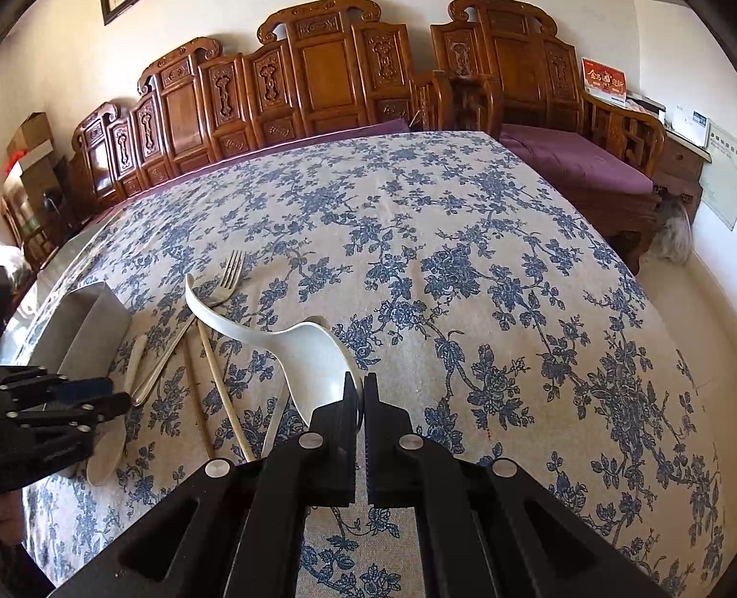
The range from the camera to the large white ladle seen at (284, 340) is 14.8 centimeters.
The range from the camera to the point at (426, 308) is 21.6 centimeters.
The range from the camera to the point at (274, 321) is 22.6 centimeters.
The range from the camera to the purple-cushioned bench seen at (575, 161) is 63.1 centimeters.
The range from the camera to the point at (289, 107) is 103.1 centimeters.
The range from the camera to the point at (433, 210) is 31.4 centimeters.
